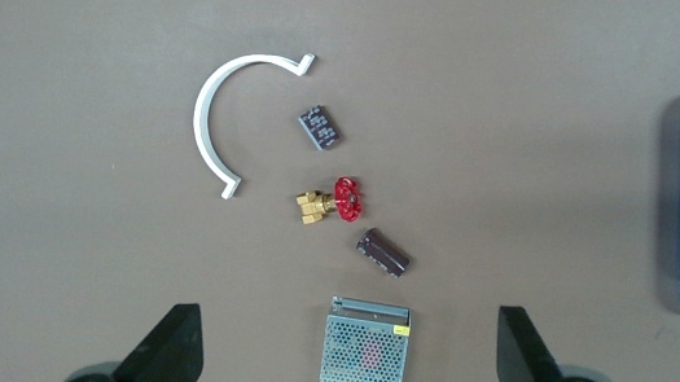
(1) The dark capacitor at x=385, y=251, left or right of the fingertips, and how much? Report lengths in centimeters.
Solution: For the dark capacitor at x=385, y=251: 1.5 centimetres right.
(2) Determine the axial distance between the fingertips and the dark capacitor at x=385, y=251. Report lengths in centimeters.
Solution: Estimated 42.5 centimetres.
